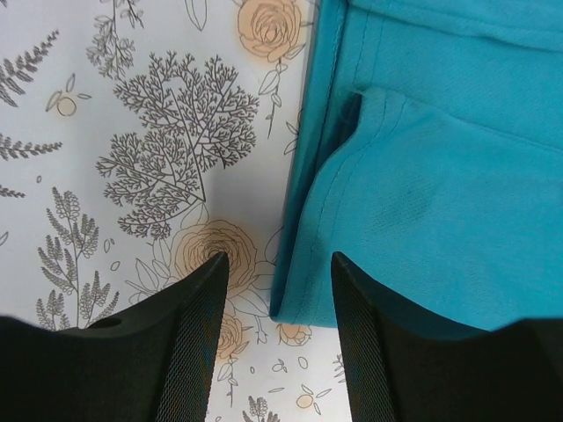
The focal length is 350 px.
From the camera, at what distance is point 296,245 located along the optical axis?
6.29 inches

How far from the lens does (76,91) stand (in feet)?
0.46

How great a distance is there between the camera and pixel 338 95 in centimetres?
14.9

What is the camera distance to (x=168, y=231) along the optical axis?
0.16 m

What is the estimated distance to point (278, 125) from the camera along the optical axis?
0.15 meters

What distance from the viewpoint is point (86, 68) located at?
0.453 feet

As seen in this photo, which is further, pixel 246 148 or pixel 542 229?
pixel 542 229

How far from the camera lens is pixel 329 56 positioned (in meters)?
0.15

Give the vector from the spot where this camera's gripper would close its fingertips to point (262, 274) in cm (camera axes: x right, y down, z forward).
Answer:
(-0.8, 1.0, 2.1)

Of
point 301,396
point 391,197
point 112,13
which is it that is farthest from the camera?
point 301,396

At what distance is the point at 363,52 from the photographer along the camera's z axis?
0.480 ft

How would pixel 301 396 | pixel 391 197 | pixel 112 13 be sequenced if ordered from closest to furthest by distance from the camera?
pixel 112 13, pixel 391 197, pixel 301 396

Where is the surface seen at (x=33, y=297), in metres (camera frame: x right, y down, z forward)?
(-0.115, 0.039, 0.159)

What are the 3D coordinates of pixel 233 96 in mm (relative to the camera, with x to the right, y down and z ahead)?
(-21, -51, 148)

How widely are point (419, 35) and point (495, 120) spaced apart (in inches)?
2.11

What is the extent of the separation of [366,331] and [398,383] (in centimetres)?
2.3

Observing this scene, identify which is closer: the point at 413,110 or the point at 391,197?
the point at 413,110

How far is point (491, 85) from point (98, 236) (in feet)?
0.63

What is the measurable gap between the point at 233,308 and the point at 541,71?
0.598ft

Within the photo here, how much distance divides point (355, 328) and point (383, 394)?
0.090ft

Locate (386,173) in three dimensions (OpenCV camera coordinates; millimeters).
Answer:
(49, -19, 160)

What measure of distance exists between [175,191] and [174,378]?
9.5 cm

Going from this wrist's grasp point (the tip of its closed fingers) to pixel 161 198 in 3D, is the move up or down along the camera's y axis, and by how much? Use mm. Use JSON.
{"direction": "up", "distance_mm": 27}

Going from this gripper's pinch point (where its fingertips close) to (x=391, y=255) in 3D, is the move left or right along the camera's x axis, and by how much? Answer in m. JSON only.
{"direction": "right", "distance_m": 0.056}

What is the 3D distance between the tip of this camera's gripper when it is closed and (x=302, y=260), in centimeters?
1.7

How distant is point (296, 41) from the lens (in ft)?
0.48

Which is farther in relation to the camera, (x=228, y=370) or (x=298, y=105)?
(x=228, y=370)
